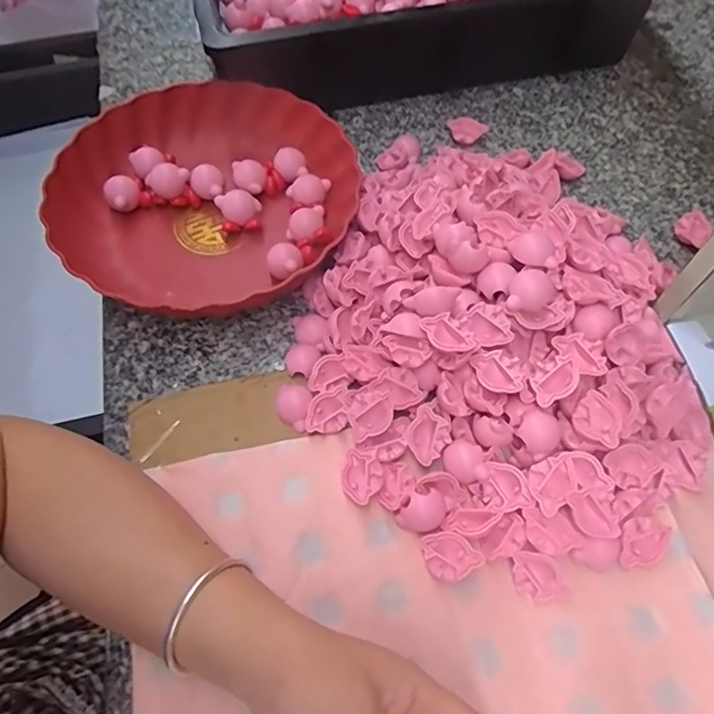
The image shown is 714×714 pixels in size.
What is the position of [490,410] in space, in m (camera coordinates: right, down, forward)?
(0.086, 0.035, 0.355)

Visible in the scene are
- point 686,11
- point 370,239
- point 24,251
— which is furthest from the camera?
point 24,251

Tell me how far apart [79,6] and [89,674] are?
87.5 centimetres

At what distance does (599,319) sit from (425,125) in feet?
0.926

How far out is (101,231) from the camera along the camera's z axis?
0.461 metres

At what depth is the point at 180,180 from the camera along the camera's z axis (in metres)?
0.473

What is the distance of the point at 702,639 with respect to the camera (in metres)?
0.320

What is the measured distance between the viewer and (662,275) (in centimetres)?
43.0

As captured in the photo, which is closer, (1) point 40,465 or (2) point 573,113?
(1) point 40,465

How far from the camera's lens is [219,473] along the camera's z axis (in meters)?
0.366

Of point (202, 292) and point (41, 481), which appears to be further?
point (202, 292)

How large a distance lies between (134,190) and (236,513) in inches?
11.31

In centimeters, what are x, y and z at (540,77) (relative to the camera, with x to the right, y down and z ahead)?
(18.9, -28.6, 57.8)

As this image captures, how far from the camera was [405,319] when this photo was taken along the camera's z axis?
14.62 inches

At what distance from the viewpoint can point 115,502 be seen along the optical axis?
0.302 m

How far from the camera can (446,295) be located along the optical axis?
0.365 m

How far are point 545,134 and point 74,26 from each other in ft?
2.427

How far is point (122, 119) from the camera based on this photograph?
1.571 ft

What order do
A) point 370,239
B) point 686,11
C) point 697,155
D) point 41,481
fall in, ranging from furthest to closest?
point 686,11, point 697,155, point 370,239, point 41,481

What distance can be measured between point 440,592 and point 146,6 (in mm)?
661

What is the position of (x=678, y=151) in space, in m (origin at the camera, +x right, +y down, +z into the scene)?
(0.306, -0.195, 0.530)

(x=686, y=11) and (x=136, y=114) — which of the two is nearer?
(x=136, y=114)

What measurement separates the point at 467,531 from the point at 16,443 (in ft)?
0.862
